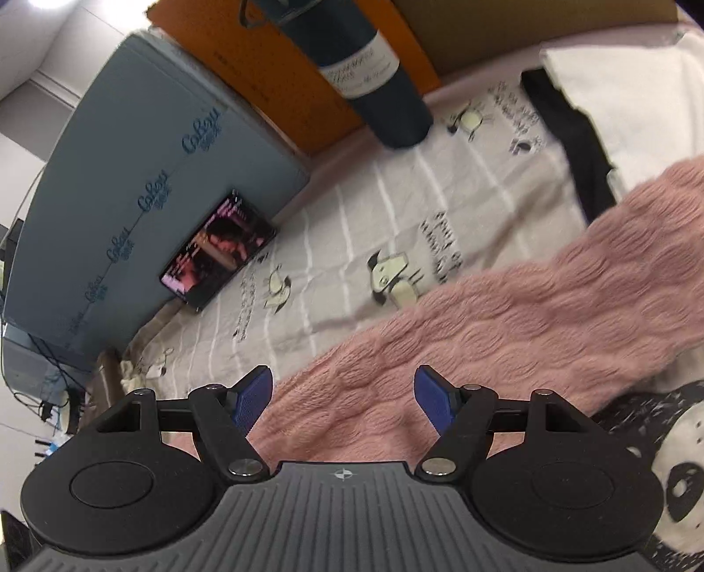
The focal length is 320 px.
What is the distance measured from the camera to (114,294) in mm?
379

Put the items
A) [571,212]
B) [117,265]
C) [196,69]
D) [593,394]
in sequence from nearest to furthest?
[593,394] → [571,212] → [196,69] → [117,265]

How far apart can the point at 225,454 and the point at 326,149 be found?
1.287 ft

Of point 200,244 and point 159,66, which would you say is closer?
point 159,66

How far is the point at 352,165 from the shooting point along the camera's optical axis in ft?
1.130

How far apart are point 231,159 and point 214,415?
0.314 m

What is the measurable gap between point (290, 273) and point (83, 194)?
25.9cm

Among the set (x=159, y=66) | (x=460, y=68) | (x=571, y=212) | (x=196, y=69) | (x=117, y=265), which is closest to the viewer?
(x=571, y=212)

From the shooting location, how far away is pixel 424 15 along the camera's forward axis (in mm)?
246

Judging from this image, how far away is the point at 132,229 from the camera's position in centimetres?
32.8

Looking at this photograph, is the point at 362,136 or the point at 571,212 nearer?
the point at 571,212

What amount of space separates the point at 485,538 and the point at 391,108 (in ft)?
1.025

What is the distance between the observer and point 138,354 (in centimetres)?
44.4

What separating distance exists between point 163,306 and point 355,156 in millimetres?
331

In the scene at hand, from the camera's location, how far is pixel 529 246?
190mm

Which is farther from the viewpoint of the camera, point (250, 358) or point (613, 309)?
point (250, 358)

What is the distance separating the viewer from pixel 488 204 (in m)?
0.202

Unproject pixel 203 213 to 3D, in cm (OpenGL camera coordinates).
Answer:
(-16.1, 9.3, -35.5)

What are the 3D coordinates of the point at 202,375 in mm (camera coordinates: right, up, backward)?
(-158, -94, -345)

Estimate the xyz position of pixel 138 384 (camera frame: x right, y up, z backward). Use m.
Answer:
(-0.272, -0.124, -0.371)

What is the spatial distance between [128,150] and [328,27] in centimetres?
22.9

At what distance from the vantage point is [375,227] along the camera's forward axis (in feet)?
0.951

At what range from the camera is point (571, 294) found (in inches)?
5.76
